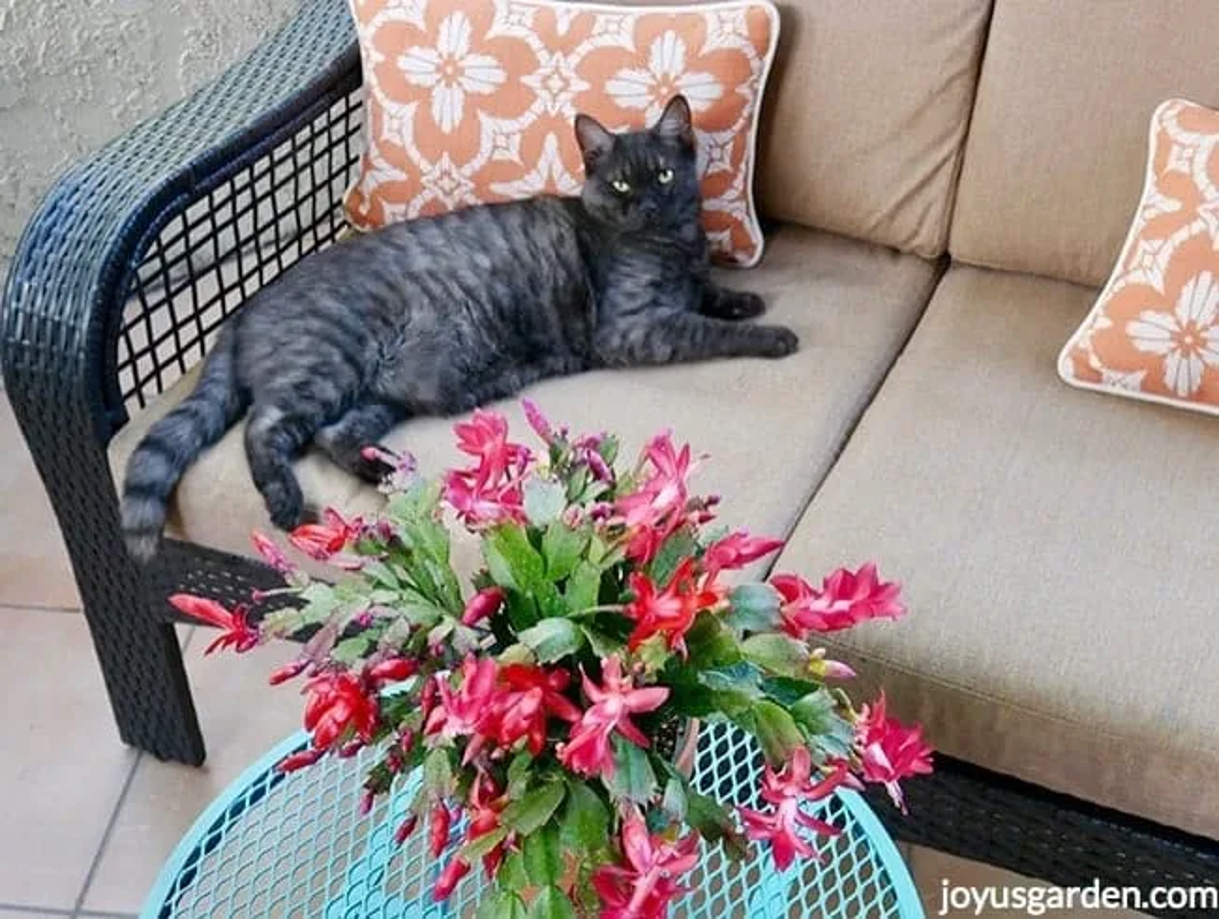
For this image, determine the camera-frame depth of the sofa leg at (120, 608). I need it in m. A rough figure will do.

1.72 m

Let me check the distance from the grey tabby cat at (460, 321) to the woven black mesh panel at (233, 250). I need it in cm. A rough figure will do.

20 cm

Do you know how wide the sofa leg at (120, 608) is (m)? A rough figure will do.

0.06 m

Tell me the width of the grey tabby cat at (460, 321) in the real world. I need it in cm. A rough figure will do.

15 cm

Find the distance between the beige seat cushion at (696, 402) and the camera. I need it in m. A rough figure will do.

1.67 m

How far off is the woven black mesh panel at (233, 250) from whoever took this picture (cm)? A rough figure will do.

178 cm

